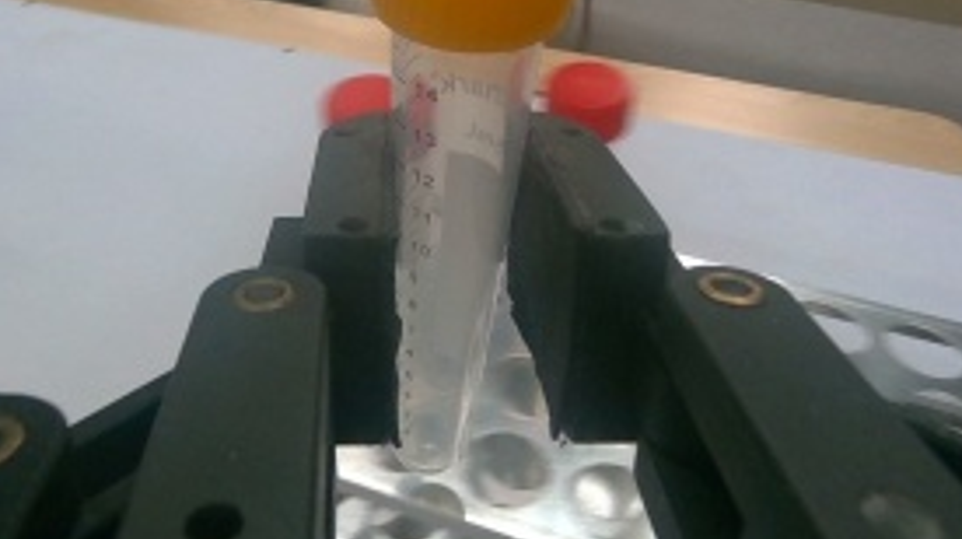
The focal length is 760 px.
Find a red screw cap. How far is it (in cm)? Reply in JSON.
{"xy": [585, 85], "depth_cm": 17.6}
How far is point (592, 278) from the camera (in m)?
0.08
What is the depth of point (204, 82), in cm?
43.6
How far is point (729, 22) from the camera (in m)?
2.07
